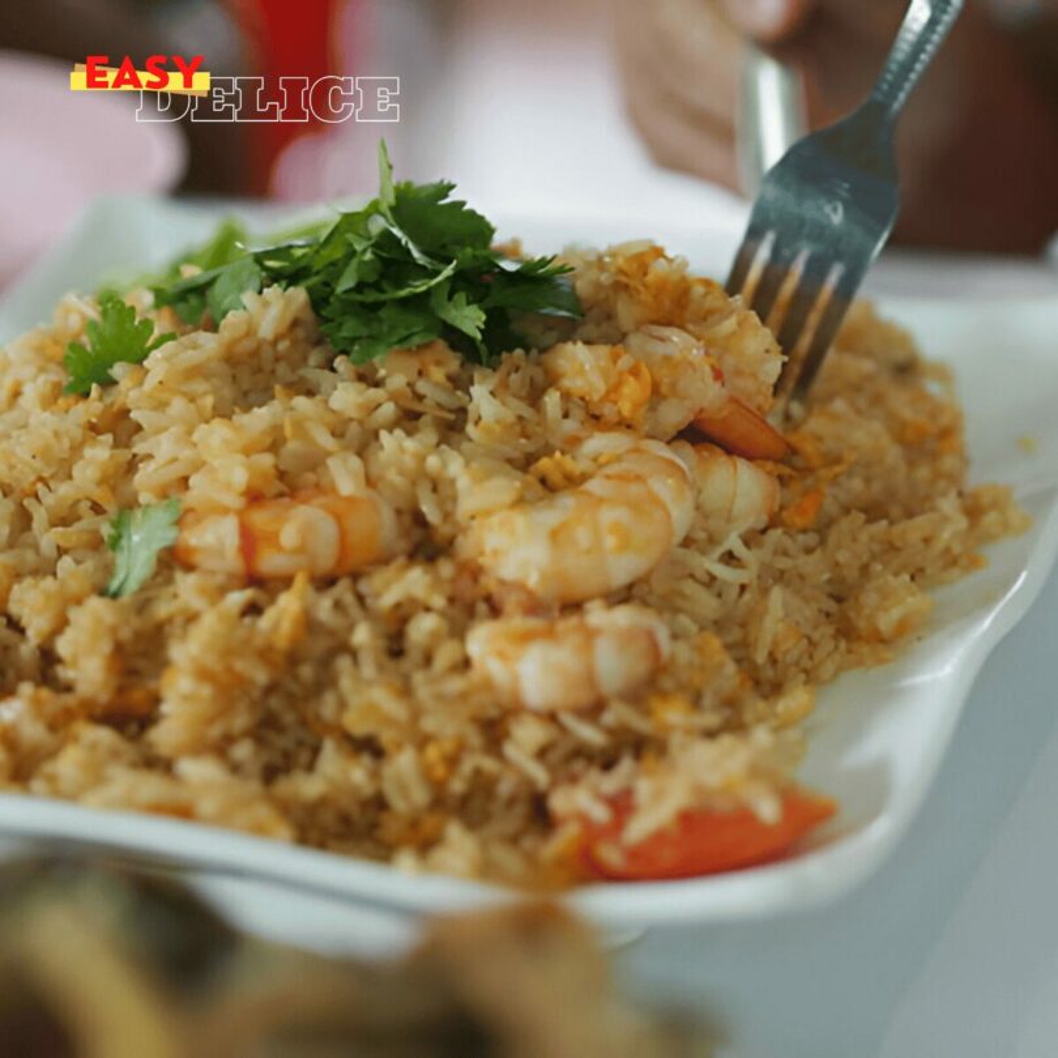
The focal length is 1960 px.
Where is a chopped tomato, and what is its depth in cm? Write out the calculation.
Location: (702, 840)
Edge pixels: (584, 861), (832, 814)
Size in the image = sqrt((832 - 584)^2 + (861 - 814)^2) = 252 px
True size: about 3.8 cm
Depth = focal length * true size / size in the image = 1960 * 3.8 / 252 = 29.6 cm
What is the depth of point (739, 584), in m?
0.340
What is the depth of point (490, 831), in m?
0.303
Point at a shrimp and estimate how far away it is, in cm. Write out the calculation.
Location: (661, 391)
Edge pixels: (551, 349), (786, 446)
Size in the image = sqrt((786 - 551)^2 + (446 - 349)^2) = 254 px
True size: about 4.5 cm
Depth = focal length * true size / size in the image = 1960 * 4.5 / 254 = 34.7 cm
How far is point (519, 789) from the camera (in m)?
0.308
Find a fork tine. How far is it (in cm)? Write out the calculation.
Location: (824, 335)
Edge pixels: (794, 401), (852, 273)
Size in the image = sqrt((852 - 794)^2 + (401 - 273)^2) = 141 px
True size: about 2.9 cm
Depth = focal length * true size / size in the image = 1960 * 2.9 / 141 = 40.3 cm
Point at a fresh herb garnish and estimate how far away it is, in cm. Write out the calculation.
Location: (393, 277)
Edge pixels: (154, 289), (566, 277)
Size in the image = sqrt((566 - 154)^2 + (289 - 277)^2) = 412 px
True size: about 7.5 cm
Depth = focal length * true size / size in the image = 1960 * 7.5 / 412 = 35.7 cm
